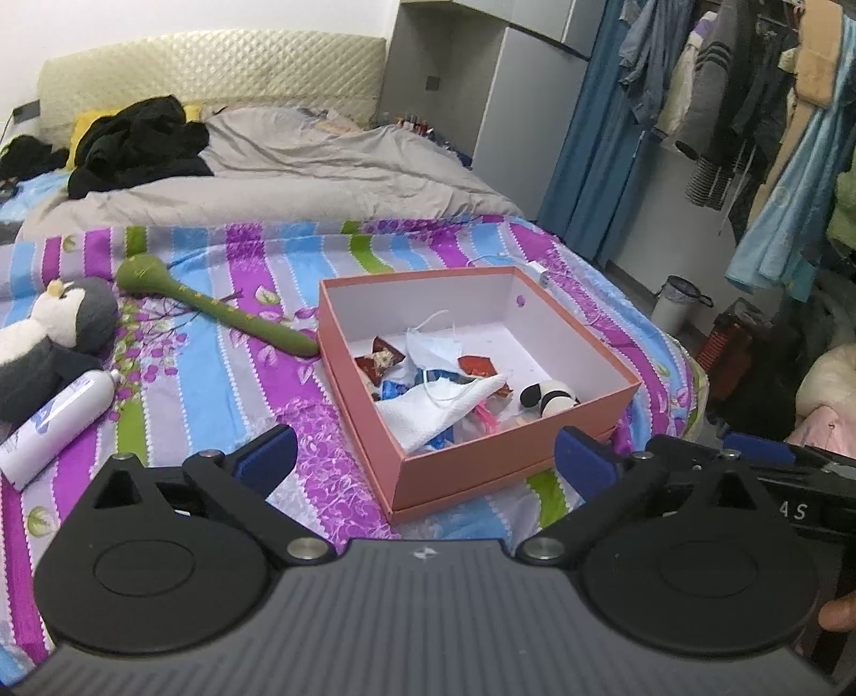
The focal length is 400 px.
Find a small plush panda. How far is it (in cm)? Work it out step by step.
Position in the image: (554, 397)
Edges: (522, 406), (572, 390)
Size in the image = √((572 − 522)² + (406 − 390)²) = 52 px
Physical size ≈ 7.3 cm
Distance = focal length × physical size ÷ size in the image = 400 × 7.3 ÷ 52 = 56.2 cm
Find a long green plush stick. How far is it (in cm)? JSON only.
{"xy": [140, 274], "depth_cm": 57.6}
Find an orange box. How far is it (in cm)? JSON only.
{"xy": [503, 317], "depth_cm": 72.2}
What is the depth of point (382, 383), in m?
0.555
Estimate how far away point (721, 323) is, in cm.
141.6
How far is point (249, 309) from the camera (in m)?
0.613
